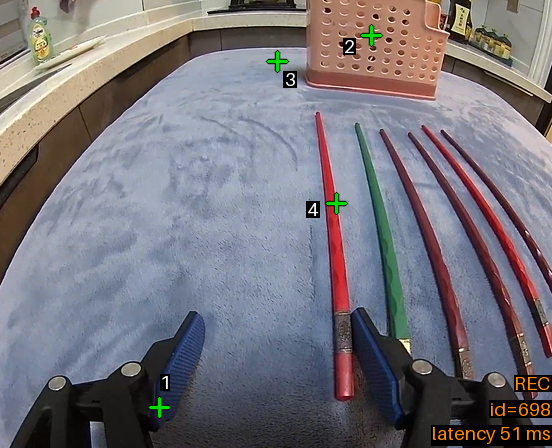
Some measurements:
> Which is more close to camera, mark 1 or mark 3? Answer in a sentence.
Mark 1 is closer to the camera.
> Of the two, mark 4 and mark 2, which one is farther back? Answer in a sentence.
It's mark 2.
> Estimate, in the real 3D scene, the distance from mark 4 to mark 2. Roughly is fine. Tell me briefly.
About 24 centimeters.
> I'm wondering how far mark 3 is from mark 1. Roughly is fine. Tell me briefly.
Looks like 47 centimeters.
